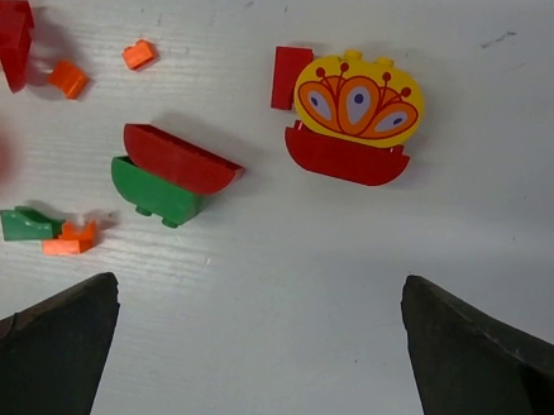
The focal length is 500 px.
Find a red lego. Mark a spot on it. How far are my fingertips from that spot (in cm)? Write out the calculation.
Where the fingertips would meet: at (258, 285), depth ≈ 14.9 cm
Red lego: at (292, 61), depth ≈ 25.7 cm
Ahead = object depth - fingertip depth = 25.7 - 14.9 = 10.8 cm
Right of the fingertips ≈ 1.4 cm
Down from the fingertips ≈ -10.3 cm
Total distance = √(ahead² + right² + down²) = √(10.8² + 1.4² + (-10.3)²) = 15.0 cm
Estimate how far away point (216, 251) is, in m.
0.298
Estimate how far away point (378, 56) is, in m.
0.266
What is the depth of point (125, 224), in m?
0.301
